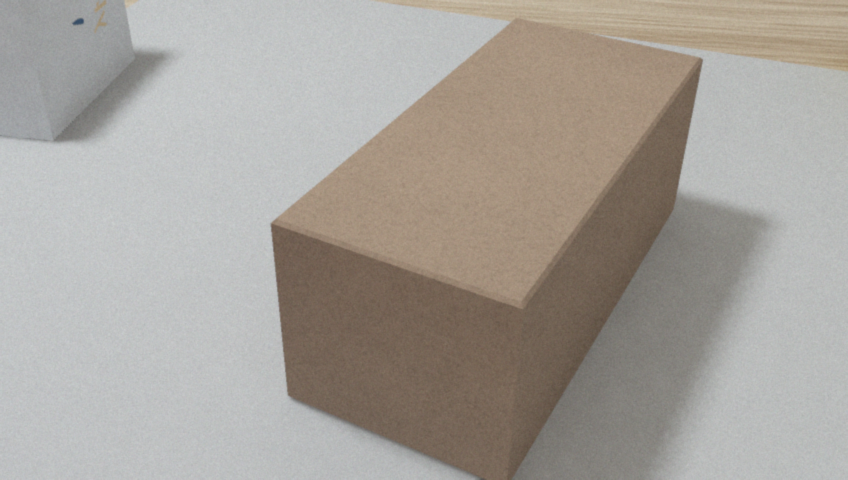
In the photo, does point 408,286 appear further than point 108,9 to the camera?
No

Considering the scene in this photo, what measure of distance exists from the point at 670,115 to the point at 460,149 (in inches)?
2.28

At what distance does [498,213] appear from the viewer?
0.618 ft

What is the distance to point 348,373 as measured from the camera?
0.199 meters

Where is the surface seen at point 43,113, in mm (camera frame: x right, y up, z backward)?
(-119, 40, -299)

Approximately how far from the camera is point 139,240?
0.861ft

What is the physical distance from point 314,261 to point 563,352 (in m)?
0.057

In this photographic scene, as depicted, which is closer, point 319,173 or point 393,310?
point 393,310

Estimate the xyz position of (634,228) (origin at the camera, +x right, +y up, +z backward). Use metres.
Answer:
(0.051, 0.003, -0.233)

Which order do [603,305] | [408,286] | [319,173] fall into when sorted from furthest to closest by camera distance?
1. [319,173]
2. [603,305]
3. [408,286]

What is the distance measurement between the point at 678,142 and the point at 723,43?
5.56 inches

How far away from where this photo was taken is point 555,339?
19.3 centimetres

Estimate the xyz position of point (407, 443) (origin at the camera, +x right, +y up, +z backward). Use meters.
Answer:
(-0.003, -0.043, -0.201)

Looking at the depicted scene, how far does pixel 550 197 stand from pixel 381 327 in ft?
0.141

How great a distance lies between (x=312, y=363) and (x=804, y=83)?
9.07 inches

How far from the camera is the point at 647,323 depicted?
23.6 centimetres

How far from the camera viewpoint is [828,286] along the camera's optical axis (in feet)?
0.817

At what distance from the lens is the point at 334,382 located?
0.203m

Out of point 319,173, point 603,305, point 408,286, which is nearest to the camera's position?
point 408,286

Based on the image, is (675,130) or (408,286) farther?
(675,130)

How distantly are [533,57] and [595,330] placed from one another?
0.073 m

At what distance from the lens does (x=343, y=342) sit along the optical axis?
0.194m

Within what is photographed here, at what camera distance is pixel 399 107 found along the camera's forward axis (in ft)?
1.073
